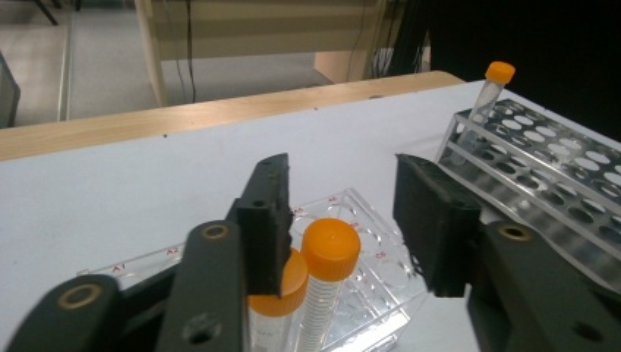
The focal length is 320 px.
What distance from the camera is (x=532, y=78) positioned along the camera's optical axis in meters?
1.114

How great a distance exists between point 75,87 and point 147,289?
2276 millimetres

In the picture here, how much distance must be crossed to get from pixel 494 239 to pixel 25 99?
7.386ft

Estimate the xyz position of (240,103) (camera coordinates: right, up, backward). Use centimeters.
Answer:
(-10.4, 10.9, -47.8)

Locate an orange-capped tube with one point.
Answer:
[330, 279]

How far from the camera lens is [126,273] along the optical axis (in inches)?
5.69

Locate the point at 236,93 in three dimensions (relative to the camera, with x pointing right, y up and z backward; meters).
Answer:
(-0.451, 0.508, -1.947)

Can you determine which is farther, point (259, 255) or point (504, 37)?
point (504, 37)

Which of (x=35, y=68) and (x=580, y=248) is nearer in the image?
(x=580, y=248)

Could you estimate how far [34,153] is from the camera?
337 mm

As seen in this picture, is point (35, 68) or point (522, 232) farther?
point (35, 68)

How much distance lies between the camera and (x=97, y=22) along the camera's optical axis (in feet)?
9.053

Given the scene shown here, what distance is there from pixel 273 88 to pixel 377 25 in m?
0.734

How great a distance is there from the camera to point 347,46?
1735mm

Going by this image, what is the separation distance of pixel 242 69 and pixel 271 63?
25.5 centimetres

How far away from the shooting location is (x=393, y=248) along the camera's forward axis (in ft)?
0.583

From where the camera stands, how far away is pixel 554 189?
0.277 m

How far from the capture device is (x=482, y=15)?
123.1 cm
